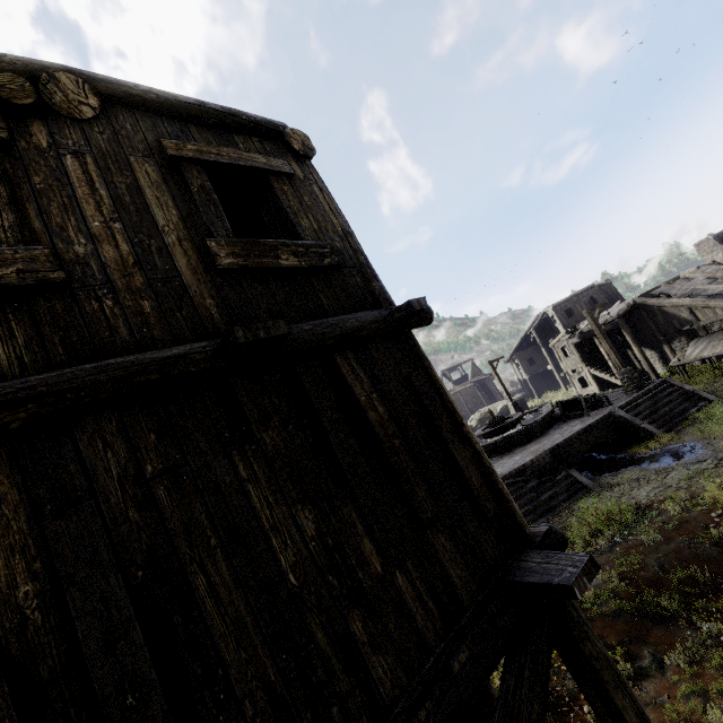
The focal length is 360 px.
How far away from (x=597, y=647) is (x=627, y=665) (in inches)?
199

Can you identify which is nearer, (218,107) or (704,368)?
(218,107)

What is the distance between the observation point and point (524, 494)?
14.2 meters

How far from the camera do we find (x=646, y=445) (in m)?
15.1

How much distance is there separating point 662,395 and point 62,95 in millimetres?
21975

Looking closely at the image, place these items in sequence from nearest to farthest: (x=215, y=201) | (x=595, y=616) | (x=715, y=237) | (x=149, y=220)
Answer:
(x=149, y=220) → (x=215, y=201) → (x=595, y=616) → (x=715, y=237)

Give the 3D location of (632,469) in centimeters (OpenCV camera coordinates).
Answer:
(1033, 412, 1380)

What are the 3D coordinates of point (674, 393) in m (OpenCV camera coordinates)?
(14.77, 1.52, 17.03)

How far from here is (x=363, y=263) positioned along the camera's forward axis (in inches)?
164

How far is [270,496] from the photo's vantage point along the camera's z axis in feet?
8.16

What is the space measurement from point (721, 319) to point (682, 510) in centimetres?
1799

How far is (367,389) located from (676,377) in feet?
91.0

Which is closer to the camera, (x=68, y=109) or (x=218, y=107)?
(x=68, y=109)

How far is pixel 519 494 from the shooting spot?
14109 mm

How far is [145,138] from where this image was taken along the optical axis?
10.8 ft

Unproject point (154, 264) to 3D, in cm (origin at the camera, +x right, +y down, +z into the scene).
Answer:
(-161, -75, 281)

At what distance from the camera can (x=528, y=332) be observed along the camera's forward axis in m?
42.4

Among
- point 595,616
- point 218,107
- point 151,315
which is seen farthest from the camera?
point 595,616

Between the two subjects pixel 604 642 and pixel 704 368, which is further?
pixel 704 368

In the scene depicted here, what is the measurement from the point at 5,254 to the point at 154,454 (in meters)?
1.56

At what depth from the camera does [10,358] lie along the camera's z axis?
2090 millimetres

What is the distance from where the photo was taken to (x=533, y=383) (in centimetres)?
4419

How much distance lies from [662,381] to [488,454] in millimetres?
9027
